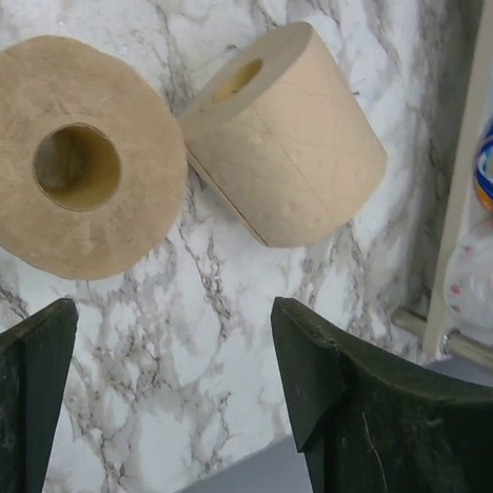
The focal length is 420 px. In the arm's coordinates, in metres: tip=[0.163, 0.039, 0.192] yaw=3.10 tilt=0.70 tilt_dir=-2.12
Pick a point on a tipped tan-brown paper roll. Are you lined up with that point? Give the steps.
Tipped tan-brown paper roll: pixel (291, 138)
Where the gripper would land if lowered straight down: (121, 253)
Offset right in the picture ≈ 0.104 m
Offset up in the picture ≈ 0.057 m
Picture right, in the arm's axes = (cos(yaw), sin(yaw)) = (cos(3.10), sin(3.10)) = (-0.999, 0.042)
Picture up, in the arm's axes = (-sin(yaw), cos(yaw)) = (-0.042, -0.999)
Move = offset right × picture right + offset up × picture up = 0.104 × (-0.999, 0.042) + 0.057 × (-0.042, -0.999) = (-0.106, -0.053) m
New position = tip + move = (0.163, 0.039) + (-0.106, -0.053) = (0.057, -0.014) m
Length of the move = √((-0.106)² + (-0.053)²) = 0.119 m
Lined up (within 0.02 m)? 0.119 ≥ 0.02, so no
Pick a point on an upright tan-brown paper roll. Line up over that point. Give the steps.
Upright tan-brown paper roll: pixel (65, 158)
Where the gripper would land if lowered straight down: (121, 253)
Offset right in the picture ≈ -0.012 m
Offset up in the picture ≈ 0.044 m
Picture right, in the arm's axes = (cos(yaw), sin(yaw)) = (cos(3.10), sin(3.10)) = (-0.999, 0.042)
Picture up, in the arm's axes = (-sin(yaw), cos(yaw)) = (-0.042, -0.999)
Move = offset right × picture right + offset up × picture up = -0.012 × (-0.999, 0.042) + 0.044 × (-0.042, -0.999) = (0.010, -0.044) m
New position = tip + move = (0.163, 0.039) + (0.010, -0.044) = (0.173, -0.005) m
Length of the move = √(0.010² + (-0.044)²) = 0.045 m
Lined up already (within 0.02 m)? 0.045 ≥ 0.02, so no
